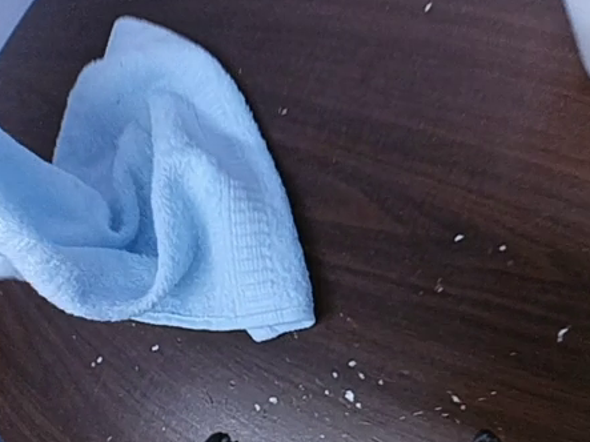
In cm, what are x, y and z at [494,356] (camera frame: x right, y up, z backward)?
(8.7, -6.0, -17.9)

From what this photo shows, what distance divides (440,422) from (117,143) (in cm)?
27.1

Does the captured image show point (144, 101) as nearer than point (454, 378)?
No

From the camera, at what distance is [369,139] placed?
0.24 metres

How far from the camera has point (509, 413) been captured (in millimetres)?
169

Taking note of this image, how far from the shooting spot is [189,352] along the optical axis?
243mm

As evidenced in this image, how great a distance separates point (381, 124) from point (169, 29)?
217 millimetres

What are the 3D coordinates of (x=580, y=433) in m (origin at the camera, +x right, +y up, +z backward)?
(0.120, -0.093, -0.152)

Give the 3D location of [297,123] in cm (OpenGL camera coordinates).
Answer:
(0.1, 5.7, -26.1)

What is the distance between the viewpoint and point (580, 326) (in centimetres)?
16.7

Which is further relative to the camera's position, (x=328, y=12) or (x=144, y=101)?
(x=144, y=101)

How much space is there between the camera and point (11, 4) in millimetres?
552

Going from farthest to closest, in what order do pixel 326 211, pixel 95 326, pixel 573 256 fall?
pixel 95 326 > pixel 326 211 > pixel 573 256

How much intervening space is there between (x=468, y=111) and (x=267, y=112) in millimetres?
121

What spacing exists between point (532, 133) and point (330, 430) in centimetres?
17.7

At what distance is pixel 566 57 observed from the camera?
0.20 meters

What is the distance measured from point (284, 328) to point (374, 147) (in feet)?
0.34

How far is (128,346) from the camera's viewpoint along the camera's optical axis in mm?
262

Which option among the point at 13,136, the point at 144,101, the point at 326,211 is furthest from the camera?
the point at 13,136

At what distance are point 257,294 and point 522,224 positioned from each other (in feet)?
0.44

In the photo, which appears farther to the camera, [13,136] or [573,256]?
[13,136]

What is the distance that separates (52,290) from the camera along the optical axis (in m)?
0.20

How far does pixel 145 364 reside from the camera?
0.25 meters
